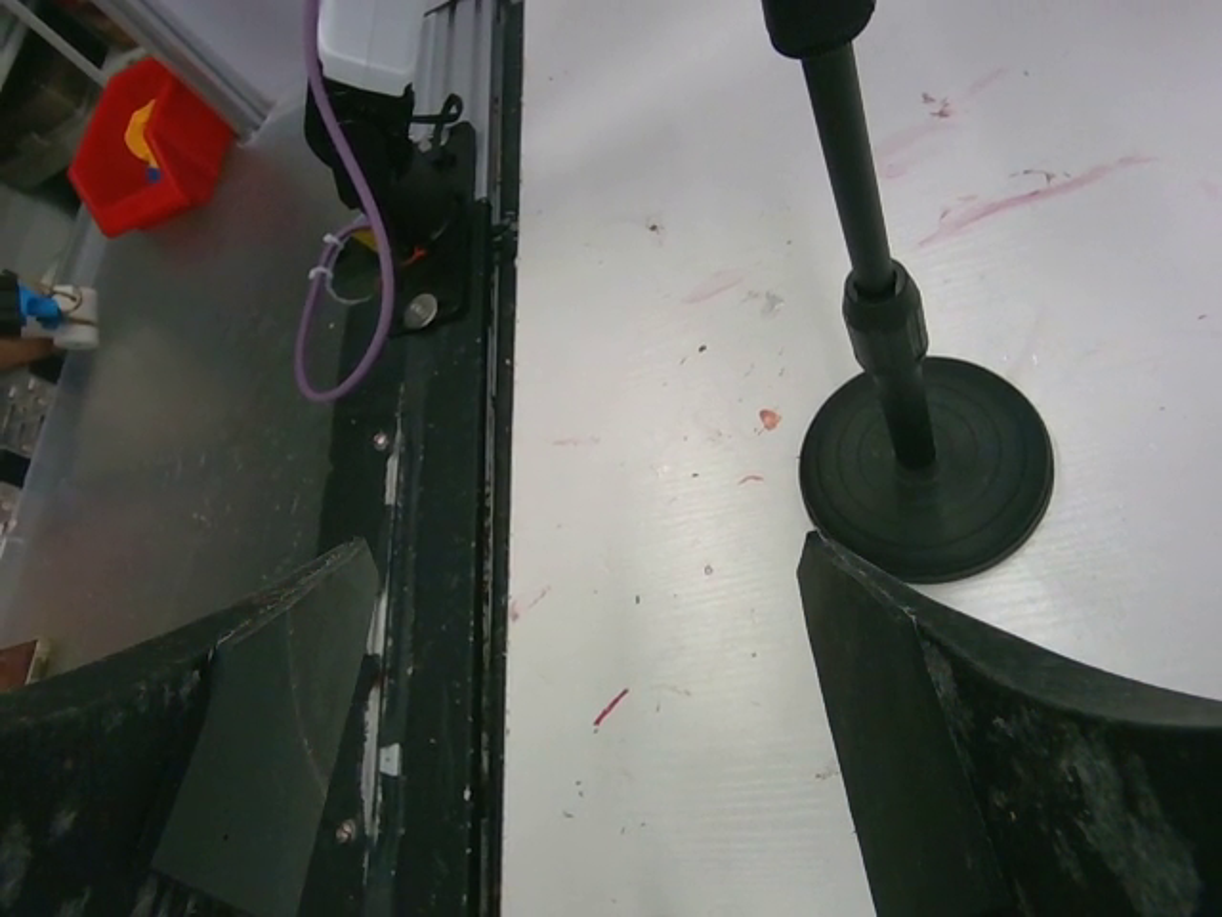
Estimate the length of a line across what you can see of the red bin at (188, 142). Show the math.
Physical size ~ 15.7 cm
Opposite edges: (89, 209), (198, 100)
Apparent size = sqrt((198 - 89)**2 + (209 - 100)**2) = 154 px
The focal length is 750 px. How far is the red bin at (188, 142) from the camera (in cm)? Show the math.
Depth = focal length * physical size / apparent size = 750 * 15.7 / 154 = 76.5 cm
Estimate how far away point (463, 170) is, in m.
0.586
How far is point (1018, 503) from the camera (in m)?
0.316
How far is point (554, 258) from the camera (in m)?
0.513
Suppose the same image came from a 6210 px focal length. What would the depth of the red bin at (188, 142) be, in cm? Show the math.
Depth = focal length * physical size / apparent size = 6210 * 15.7 / 154 = 633.1 cm
